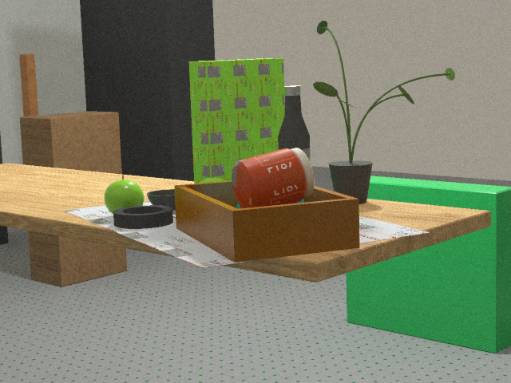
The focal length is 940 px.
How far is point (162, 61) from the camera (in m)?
4.298
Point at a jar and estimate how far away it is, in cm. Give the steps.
Pixel: (273, 179)
Edge pixels: (233, 189), (312, 170)
Apparent size = sqrt((312 - 233)^2 + (189 - 170)^2) = 81 px
Actual size: about 13.0 cm
Distance = focal length * actual size / apparent size = 940 * 13.0 / 81 = 150.9 cm
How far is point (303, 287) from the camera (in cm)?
363.7
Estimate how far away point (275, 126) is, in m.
1.904
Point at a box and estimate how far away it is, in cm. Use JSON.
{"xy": [234, 112], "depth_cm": 183.2}
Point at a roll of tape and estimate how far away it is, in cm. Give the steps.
Pixel: (143, 220)
Edge pixels: (113, 217), (172, 217)
Apparent size = 172 - 113 = 59 px
Actual size: about 10.3 cm
Distance = focal length * actual size / apparent size = 940 * 10.3 / 59 = 164.1 cm
